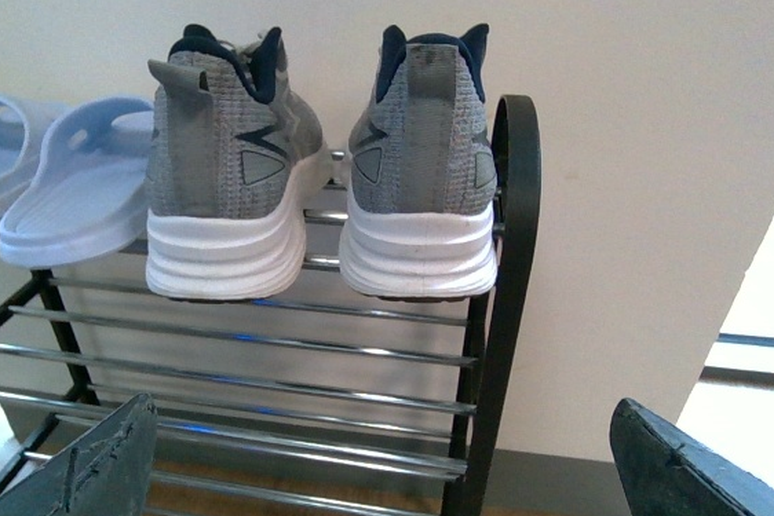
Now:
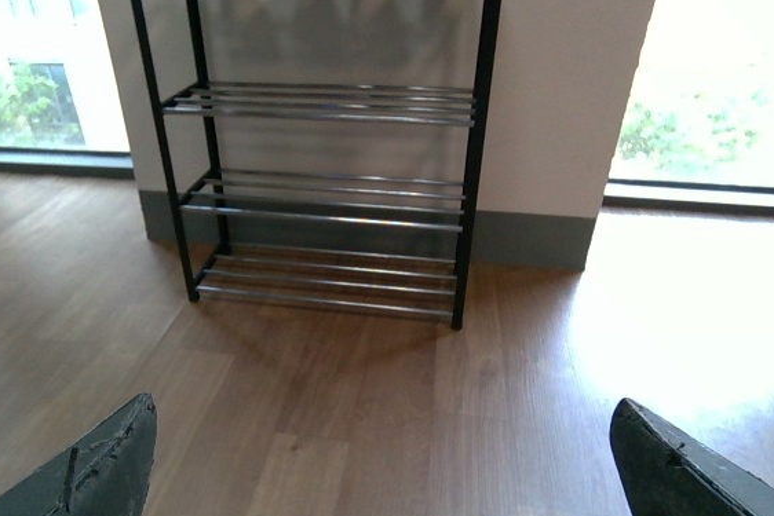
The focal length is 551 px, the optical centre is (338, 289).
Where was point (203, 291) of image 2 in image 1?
hidden
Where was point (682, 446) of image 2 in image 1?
on the gripper
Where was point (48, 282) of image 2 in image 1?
hidden
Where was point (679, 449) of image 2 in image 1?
on the gripper
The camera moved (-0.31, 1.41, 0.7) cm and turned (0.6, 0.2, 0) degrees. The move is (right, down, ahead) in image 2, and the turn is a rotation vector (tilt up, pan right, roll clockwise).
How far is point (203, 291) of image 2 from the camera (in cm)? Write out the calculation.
In image 1: hidden, so can't triangulate
Depth by eye ~ 108.3 cm
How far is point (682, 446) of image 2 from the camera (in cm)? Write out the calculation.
In image 1: it moves with the camera, so can't triangulate
Depth by eye ~ 8.3 cm
